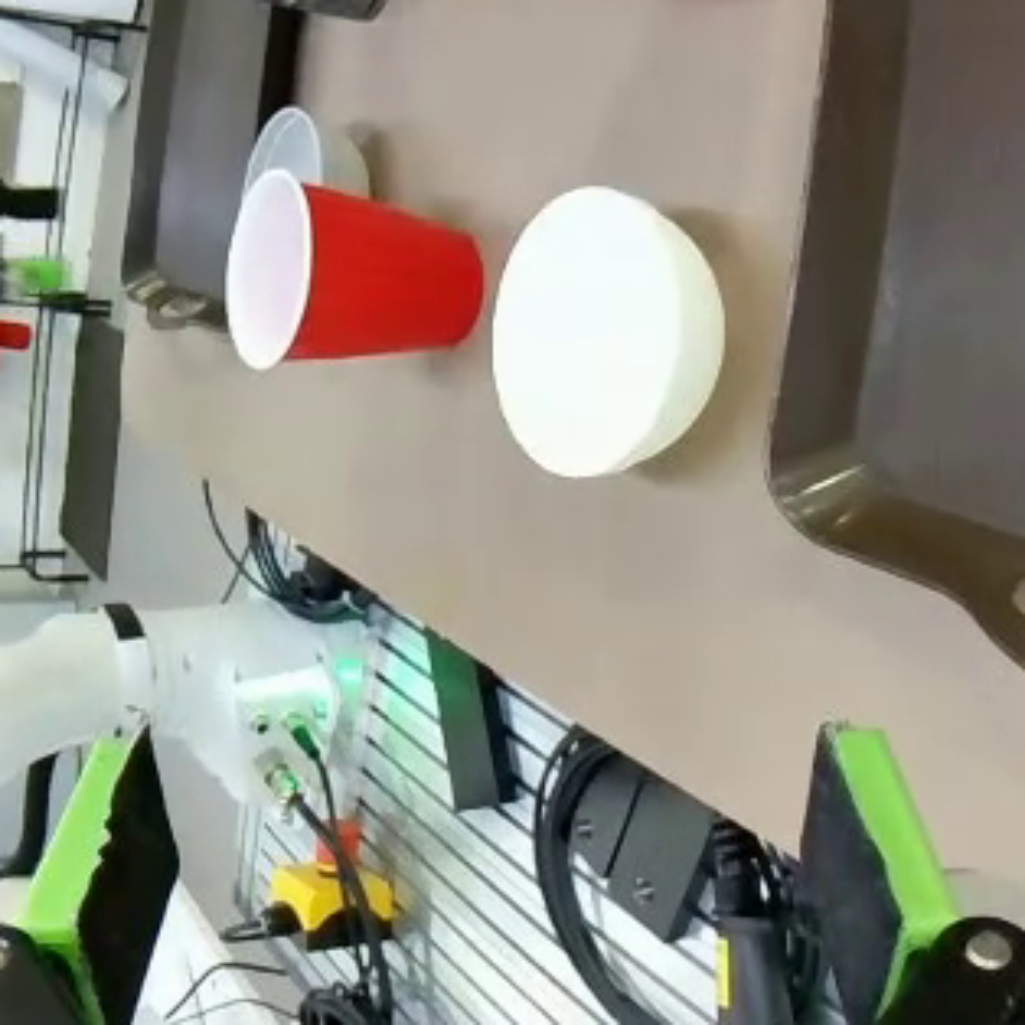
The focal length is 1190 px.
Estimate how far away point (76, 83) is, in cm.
475.8
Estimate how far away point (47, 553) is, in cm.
434.6
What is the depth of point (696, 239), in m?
0.465
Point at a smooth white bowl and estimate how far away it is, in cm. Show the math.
Pixel: (612, 301)
Edges: (608, 190), (608, 471)
Size in pixels = 471 - 190 = 281 px
True size ≈ 10.5 cm
Depth = focal length · true size / size in pixels = 1190 · 10.5 / 281 = 44.5 cm
